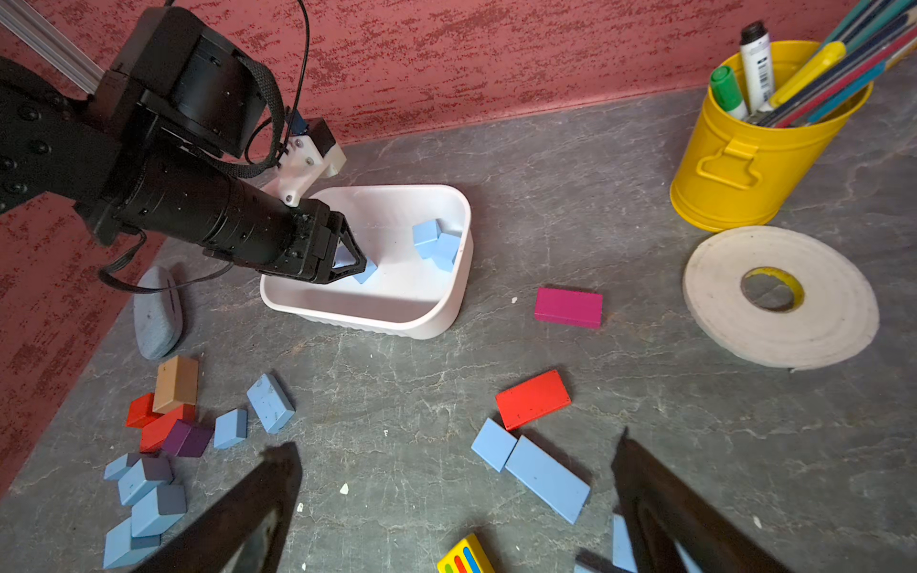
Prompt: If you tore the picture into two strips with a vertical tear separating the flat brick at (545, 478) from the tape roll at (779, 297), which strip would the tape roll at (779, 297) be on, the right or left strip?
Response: right

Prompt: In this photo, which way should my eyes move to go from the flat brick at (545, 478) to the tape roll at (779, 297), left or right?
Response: right

